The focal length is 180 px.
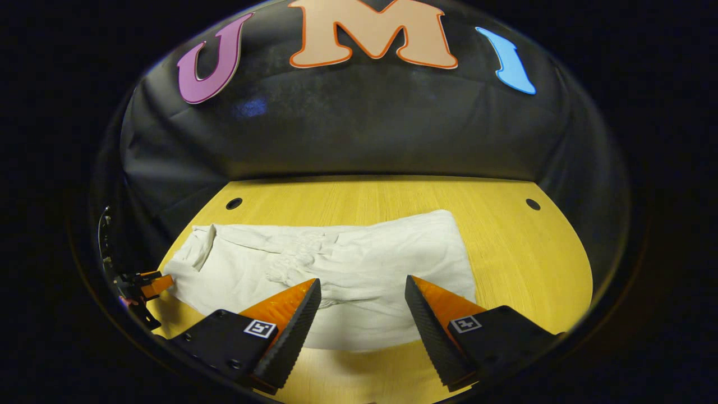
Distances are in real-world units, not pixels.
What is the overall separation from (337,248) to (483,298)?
24.3 cm

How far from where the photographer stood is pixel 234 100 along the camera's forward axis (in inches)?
10.72

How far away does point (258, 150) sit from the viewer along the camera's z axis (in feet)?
1.302

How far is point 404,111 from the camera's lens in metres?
0.327

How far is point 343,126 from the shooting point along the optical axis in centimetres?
35.7

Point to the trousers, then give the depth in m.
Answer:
[336, 269], 0.227 m

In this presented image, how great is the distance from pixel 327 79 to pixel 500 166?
1.674 ft

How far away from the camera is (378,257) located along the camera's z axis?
23.3cm

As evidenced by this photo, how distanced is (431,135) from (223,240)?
0.540 meters

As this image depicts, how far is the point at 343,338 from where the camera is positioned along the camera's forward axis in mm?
163

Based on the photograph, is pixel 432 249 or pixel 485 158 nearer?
pixel 432 249

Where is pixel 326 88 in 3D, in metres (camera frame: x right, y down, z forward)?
(-0.067, -0.271, 0.289)

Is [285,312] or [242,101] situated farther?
[242,101]

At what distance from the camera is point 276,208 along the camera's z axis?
0.403 meters

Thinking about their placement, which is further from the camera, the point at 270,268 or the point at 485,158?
the point at 485,158

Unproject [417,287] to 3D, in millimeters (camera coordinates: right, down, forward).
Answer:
(45, 72, 124)

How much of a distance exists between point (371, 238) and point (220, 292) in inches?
11.40

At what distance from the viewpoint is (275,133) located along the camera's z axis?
36.3 cm
